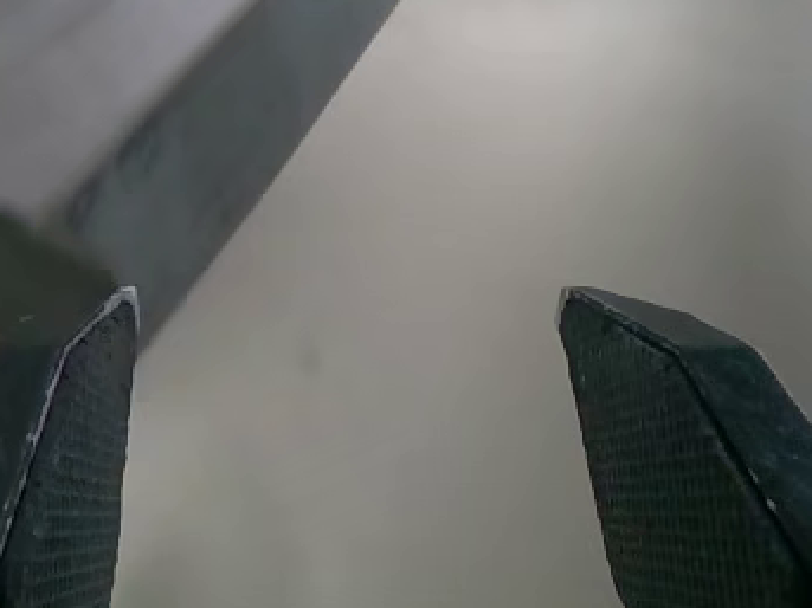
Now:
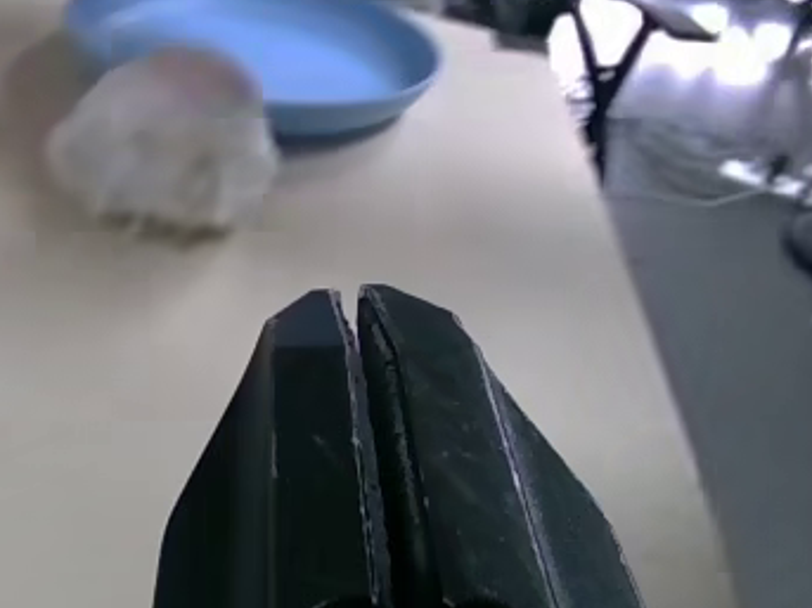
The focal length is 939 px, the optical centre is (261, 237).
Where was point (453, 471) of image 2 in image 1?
on the gripper
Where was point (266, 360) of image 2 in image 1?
on the gripper
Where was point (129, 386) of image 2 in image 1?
out of view
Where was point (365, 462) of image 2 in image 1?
on the gripper
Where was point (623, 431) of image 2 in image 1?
out of view
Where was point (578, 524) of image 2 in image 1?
on the gripper
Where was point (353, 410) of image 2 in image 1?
on the gripper
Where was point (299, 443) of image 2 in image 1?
on the gripper
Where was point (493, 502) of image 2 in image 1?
on the gripper
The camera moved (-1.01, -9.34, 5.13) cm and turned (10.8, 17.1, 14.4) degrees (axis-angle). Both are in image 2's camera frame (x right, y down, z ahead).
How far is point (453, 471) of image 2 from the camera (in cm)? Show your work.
Same point in image 1: it moves with the camera, so can't triangulate
Depth: about 6.5 cm
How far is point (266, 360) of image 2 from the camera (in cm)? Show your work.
Same point in image 1: it moves with the camera, so can't triangulate
Depth: about 7.9 cm
